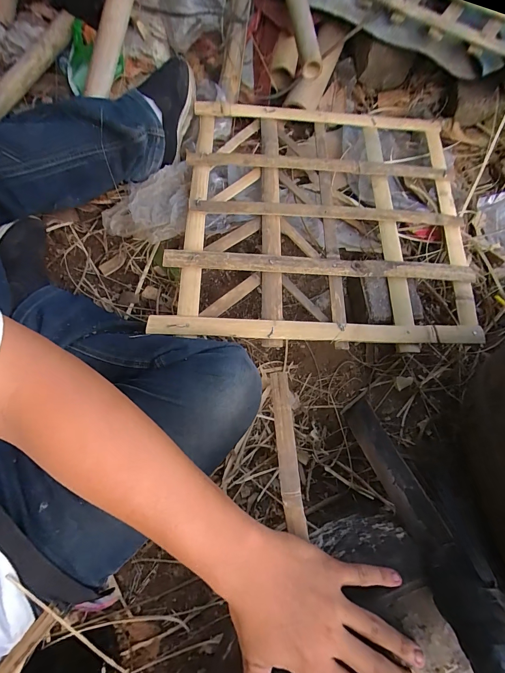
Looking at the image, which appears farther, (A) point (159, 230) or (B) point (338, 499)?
(A) point (159, 230)

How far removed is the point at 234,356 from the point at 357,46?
0.928 meters

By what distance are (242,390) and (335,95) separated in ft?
2.873

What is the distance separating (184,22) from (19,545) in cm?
109.3

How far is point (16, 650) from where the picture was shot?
1.096ft

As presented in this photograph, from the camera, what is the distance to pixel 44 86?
69.2 centimetres

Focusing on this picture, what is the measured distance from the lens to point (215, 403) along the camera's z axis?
0.369 meters

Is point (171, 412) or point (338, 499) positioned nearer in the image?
point (171, 412)

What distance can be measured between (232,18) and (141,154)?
514 mm

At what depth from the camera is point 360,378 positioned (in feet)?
1.783

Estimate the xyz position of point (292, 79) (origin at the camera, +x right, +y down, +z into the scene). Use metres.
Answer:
(0.106, -0.678, 0.834)

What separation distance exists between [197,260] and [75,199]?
10.16 inches

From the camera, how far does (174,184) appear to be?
63.2cm

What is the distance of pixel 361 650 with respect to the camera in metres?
0.241

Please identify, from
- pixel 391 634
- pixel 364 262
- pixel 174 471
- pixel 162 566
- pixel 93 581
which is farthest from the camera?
pixel 364 262

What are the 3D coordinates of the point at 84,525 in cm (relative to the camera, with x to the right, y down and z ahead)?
(-17.9, 20.2, 33.7)

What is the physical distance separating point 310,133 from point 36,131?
60.0 centimetres

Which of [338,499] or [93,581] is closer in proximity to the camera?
[93,581]

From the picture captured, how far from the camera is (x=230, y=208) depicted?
55.9 cm

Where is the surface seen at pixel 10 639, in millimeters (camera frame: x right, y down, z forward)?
(-251, 313, 327)

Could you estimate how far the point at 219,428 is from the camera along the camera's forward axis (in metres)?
0.372

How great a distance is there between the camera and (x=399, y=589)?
0.927 feet

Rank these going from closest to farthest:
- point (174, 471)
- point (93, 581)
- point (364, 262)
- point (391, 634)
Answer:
point (174, 471)
point (391, 634)
point (93, 581)
point (364, 262)
